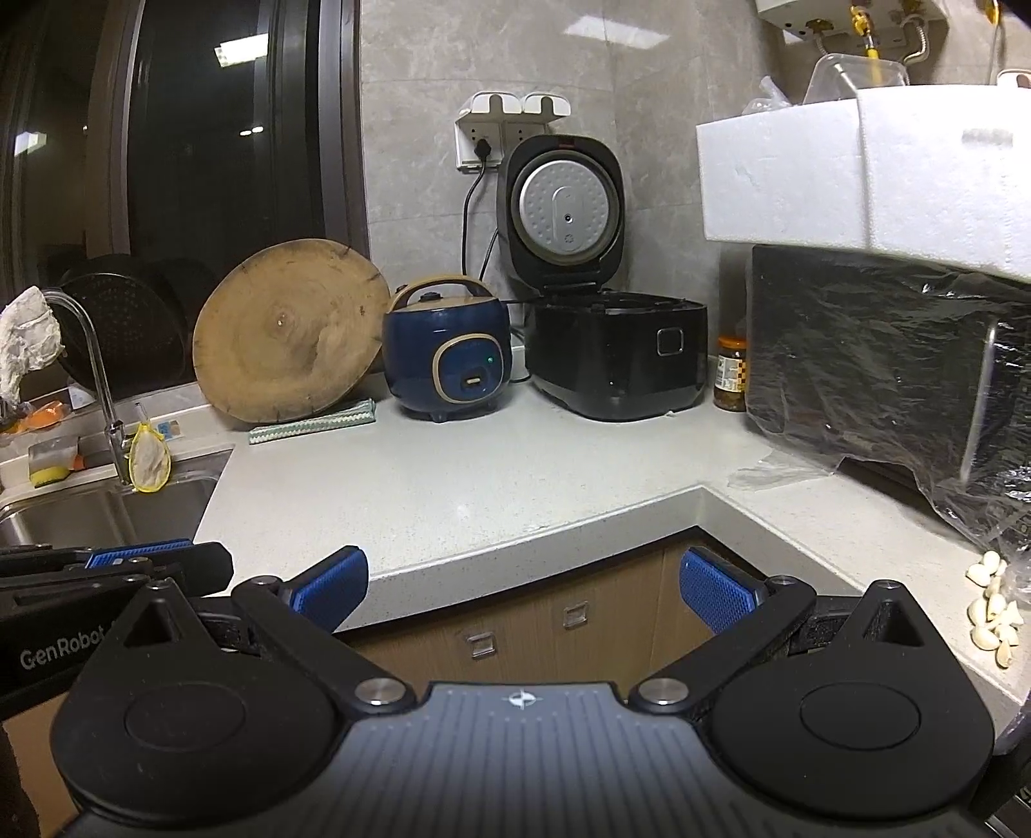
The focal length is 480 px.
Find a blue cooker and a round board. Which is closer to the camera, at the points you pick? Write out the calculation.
Blue cooker: pixel (445, 347), depth: about 68.0 cm
Round board: pixel (288, 332), depth: about 75.4 cm
Comparison: 68.0 < 75.4
Answer: blue cooker
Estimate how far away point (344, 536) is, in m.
0.464
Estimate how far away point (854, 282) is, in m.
0.387
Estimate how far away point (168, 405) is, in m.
0.744
